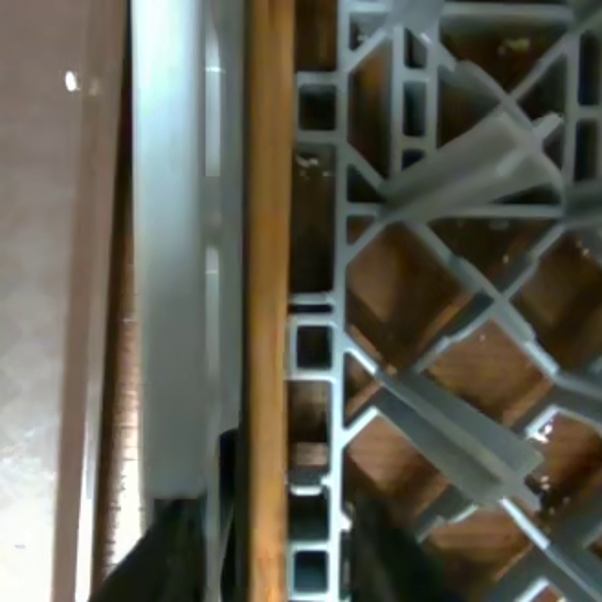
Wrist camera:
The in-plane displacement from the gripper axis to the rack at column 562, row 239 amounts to 9.1 centimeters to the right and 2.0 centimeters up.
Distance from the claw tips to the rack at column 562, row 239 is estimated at 14.0 centimeters.
